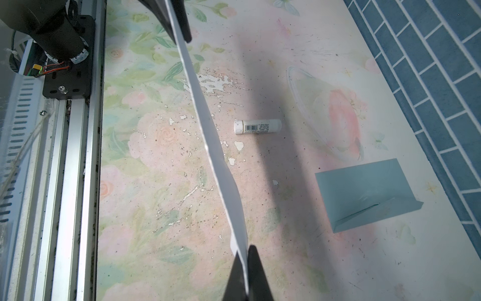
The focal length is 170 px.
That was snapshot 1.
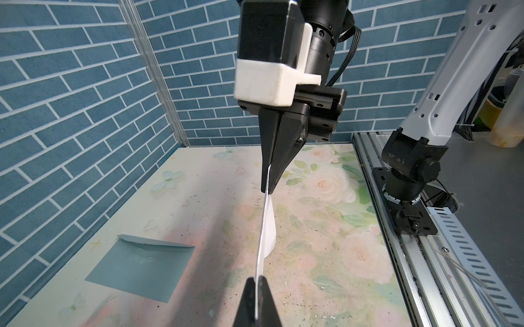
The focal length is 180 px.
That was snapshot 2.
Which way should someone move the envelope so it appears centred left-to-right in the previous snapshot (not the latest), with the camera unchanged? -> left
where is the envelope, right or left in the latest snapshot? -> left
